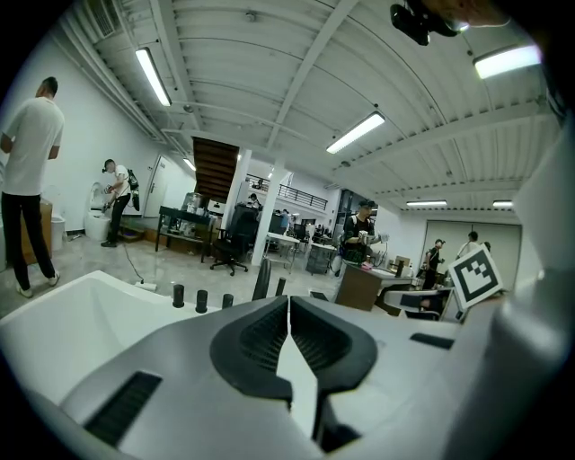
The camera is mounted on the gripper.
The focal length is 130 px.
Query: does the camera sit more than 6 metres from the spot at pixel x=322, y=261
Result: no
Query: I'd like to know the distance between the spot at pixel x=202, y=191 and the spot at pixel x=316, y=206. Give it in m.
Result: roughly 4.9 metres
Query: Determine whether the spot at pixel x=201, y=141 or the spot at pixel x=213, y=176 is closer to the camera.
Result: the spot at pixel x=201, y=141
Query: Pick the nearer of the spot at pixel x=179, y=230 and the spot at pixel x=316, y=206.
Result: the spot at pixel x=179, y=230
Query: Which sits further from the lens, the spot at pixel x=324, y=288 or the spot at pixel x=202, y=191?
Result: the spot at pixel x=202, y=191
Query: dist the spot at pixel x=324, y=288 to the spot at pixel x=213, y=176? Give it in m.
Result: roughly 4.5 metres
